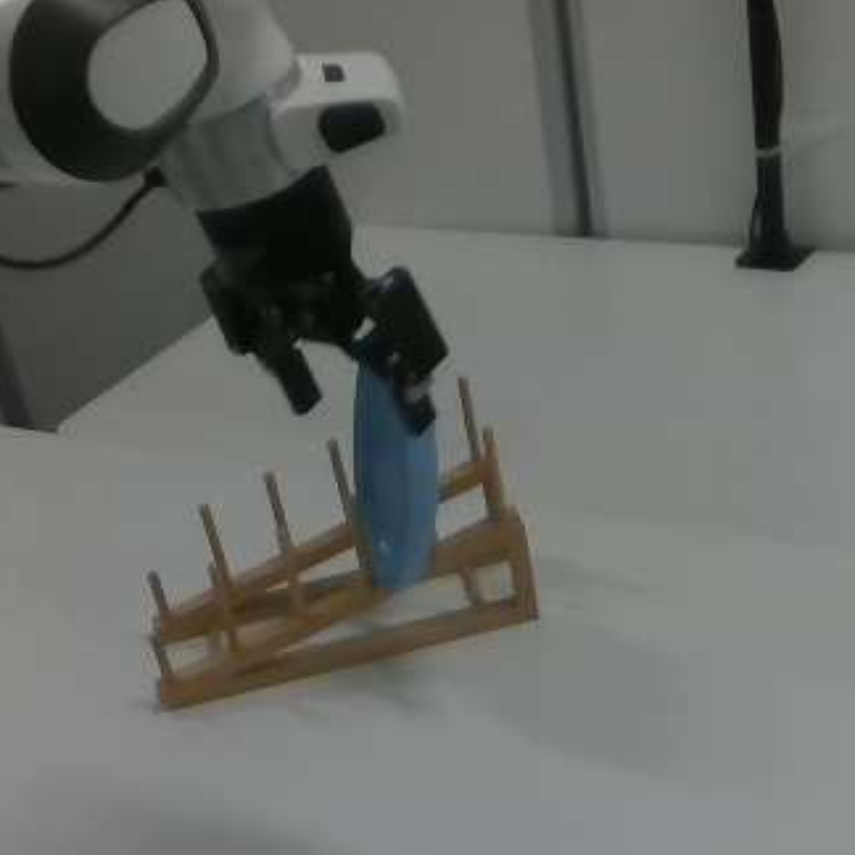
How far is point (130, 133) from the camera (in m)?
0.715
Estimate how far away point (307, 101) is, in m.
0.800
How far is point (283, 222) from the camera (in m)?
0.834
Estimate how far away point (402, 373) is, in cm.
89.4
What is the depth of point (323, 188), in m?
0.846
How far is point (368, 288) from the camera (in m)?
0.862
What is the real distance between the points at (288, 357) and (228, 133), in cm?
19.0
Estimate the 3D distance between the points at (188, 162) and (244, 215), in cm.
4.3
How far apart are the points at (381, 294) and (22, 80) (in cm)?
22.6
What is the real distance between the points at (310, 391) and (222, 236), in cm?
15.4
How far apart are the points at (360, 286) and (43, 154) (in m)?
0.205
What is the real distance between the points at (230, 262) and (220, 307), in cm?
8.4
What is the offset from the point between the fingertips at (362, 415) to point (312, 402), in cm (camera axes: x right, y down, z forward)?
-3.4, -1.1, 2.5
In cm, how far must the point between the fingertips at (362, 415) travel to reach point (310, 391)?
4.4
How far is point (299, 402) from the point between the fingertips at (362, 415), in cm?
4.4
